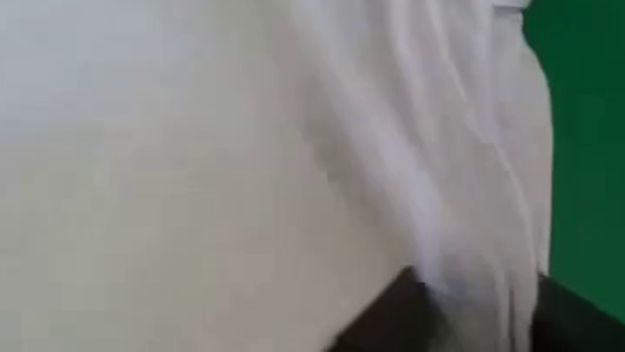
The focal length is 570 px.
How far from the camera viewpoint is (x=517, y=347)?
90mm

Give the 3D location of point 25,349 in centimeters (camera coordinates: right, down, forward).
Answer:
(-8.4, 5.2, 18.1)

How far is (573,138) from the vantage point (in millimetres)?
212

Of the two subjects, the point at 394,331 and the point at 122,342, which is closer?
the point at 394,331

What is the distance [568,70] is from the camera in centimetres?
22.0

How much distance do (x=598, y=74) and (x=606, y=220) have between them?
0.205ft

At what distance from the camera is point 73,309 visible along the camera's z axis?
0.598ft

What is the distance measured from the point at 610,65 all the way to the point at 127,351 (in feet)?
0.688

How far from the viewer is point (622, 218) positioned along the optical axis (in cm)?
20.3

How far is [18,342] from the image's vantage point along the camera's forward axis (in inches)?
7.11

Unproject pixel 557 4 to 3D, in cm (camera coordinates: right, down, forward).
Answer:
(10.3, -7.3, 22.8)

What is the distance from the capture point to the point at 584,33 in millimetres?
225

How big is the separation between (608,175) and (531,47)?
0.060m

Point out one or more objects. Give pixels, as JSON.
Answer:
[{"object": "shirt", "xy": [477, 337]}]

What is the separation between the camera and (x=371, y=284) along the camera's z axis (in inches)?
7.35

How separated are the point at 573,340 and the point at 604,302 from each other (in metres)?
0.148
